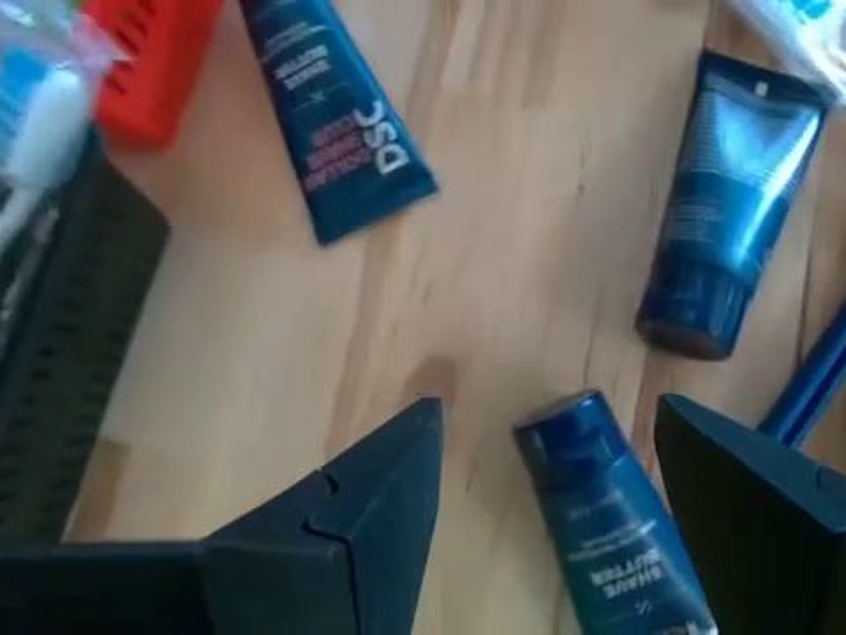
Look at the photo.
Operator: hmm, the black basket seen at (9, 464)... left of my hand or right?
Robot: To reach the black basket seen at (9, 464), the hand has to go left.
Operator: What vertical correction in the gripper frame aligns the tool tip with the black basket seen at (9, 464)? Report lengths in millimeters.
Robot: The up/down move of the end effector in its own frame that lines it up with the black basket seen at (9, 464) is 40 mm down.
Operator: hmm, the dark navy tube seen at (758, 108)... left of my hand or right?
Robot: To reach the dark navy tube seen at (758, 108), the hand has to go right.
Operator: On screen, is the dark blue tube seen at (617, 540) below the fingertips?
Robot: Yes.
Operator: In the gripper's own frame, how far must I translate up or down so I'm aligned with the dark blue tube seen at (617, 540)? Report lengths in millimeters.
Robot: For the arm to point straight at the dark blue tube seen at (617, 540), its up/down shift in the gripper frame is 57 mm down.
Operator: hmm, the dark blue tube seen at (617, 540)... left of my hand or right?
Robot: To reach the dark blue tube seen at (617, 540), the hand has to go right.
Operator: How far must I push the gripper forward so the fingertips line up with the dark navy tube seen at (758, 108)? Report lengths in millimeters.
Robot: Ignoring sideways offset, the dark navy tube seen at (758, 108) is ahead of the fingertips along the tool axis by 97 mm.
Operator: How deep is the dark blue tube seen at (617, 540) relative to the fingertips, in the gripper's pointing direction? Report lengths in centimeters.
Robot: Along where the gripper points, the separation between its tips and the dark blue tube seen at (617, 540) is 2.8 cm.
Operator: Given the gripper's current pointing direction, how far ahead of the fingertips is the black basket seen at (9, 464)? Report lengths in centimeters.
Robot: Along where the gripper points, the separation between its tips and the black basket seen at (9, 464) is 3.9 cm.
